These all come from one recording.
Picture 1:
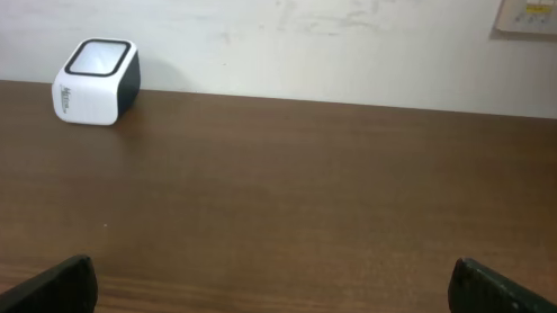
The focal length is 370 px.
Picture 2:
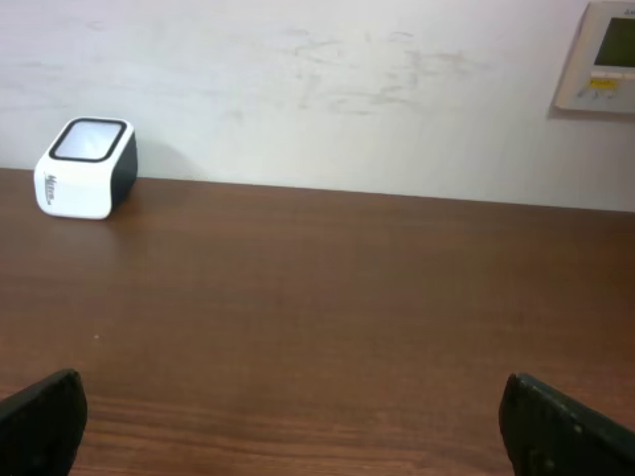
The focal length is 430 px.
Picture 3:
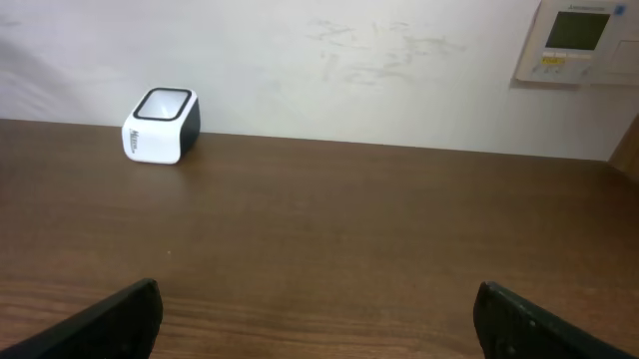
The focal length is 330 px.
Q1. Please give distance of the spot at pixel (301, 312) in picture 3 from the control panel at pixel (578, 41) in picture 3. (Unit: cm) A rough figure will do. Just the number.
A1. 62

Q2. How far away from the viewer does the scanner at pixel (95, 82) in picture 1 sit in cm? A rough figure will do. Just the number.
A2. 48

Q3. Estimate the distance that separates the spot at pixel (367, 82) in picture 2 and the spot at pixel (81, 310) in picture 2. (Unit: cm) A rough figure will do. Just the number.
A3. 43

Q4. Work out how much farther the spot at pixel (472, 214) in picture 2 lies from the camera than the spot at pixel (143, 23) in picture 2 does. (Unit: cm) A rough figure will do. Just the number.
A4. 9

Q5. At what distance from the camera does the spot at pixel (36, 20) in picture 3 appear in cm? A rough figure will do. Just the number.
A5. 55

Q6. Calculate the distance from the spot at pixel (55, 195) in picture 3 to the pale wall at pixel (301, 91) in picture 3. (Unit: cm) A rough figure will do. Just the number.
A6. 40

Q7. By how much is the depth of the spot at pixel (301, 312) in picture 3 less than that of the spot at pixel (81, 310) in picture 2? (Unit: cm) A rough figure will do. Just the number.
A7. 7

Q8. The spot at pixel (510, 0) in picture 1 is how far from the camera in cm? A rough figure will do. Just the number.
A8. 54

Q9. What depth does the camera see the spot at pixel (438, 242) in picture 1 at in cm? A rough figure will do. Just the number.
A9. 36

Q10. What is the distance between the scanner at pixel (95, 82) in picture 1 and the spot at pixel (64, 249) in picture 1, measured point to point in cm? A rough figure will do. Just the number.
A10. 25

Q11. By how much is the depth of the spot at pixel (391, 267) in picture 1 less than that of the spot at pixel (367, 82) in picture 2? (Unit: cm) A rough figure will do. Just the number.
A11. 24

